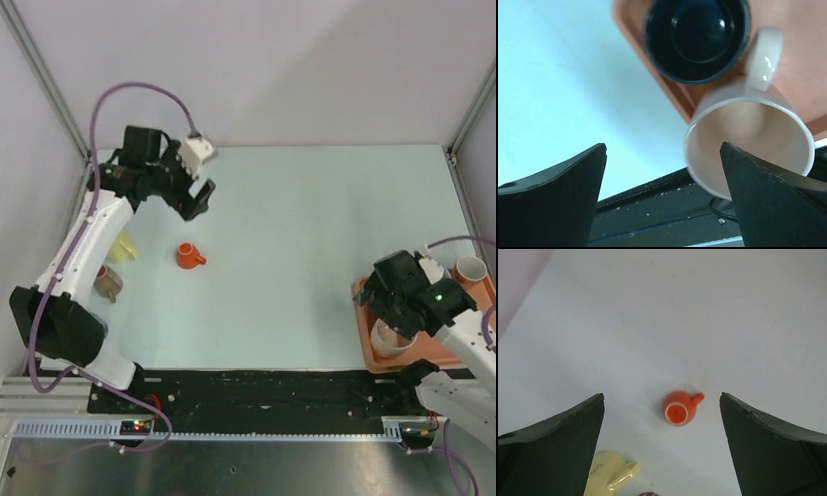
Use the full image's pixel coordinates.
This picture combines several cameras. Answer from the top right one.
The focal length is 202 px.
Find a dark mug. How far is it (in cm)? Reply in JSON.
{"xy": [696, 36], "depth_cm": 19.4}
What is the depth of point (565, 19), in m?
0.25
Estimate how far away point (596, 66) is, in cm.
26.3
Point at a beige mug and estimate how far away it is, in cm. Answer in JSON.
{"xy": [750, 139], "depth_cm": 23.6}
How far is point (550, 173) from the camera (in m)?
0.09
